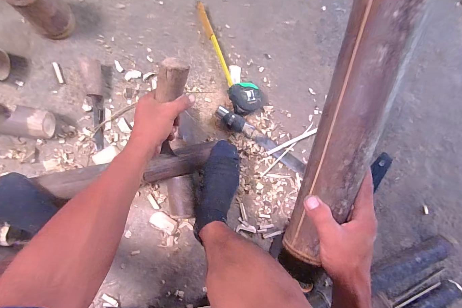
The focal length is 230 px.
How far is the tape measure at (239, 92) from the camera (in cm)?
61.3
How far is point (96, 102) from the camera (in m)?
0.522
